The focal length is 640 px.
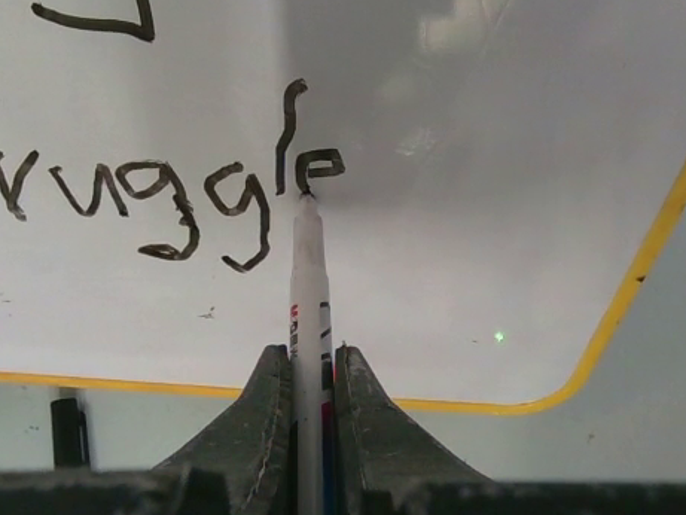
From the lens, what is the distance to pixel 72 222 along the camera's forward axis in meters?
0.192

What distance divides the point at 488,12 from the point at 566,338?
119 millimetres

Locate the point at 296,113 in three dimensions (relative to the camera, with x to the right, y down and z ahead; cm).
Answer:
(-1.2, -3.6, 16.3)

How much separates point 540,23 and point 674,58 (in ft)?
0.107

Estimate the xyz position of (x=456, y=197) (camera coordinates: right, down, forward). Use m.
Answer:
(0.031, -0.016, 0.179)

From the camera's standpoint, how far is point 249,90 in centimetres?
15.9

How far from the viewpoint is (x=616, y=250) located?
0.190 metres

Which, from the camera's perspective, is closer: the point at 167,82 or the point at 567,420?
the point at 167,82

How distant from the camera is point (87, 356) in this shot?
0.783 ft

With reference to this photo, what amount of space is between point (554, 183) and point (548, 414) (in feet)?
0.448

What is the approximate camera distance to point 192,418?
272mm

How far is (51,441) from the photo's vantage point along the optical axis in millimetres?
269

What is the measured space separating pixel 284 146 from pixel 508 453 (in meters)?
0.176

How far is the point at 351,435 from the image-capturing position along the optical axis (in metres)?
0.090

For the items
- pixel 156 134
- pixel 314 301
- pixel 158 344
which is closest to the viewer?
pixel 314 301

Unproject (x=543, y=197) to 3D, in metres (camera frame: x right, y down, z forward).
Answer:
(0.055, -0.016, 0.178)

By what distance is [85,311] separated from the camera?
0.220 metres

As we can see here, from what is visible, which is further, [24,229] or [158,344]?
[158,344]

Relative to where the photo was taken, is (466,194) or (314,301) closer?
(314,301)

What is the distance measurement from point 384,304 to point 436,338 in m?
0.025

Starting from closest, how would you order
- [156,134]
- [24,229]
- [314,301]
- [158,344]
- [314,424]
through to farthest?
[314,424]
[314,301]
[156,134]
[24,229]
[158,344]

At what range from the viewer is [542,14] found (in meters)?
0.143

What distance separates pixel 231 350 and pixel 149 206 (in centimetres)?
6.9
